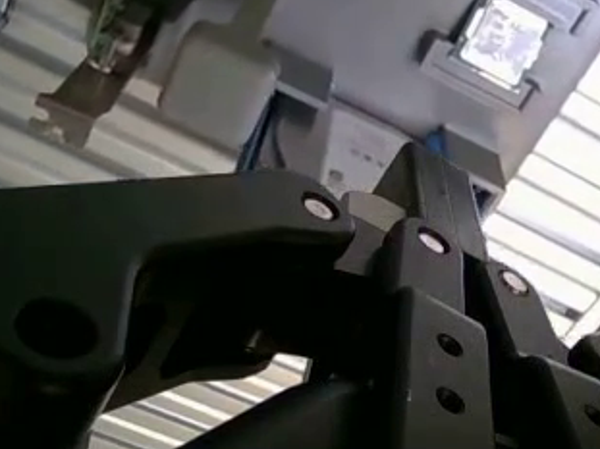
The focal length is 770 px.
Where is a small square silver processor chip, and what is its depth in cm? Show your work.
Pixel: (504, 33)
Edge pixels: (468, 23), (537, 58)
Span in the image = √((537 - 468)² + (58 - 23)²) = 77 px
Real span ≈ 3.6 cm
Depth = focal length × real span / span in the image = 770 × 3.6 / 77 = 36.0 cm
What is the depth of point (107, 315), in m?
0.072
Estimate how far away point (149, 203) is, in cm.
9.2
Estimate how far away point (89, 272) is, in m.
0.076
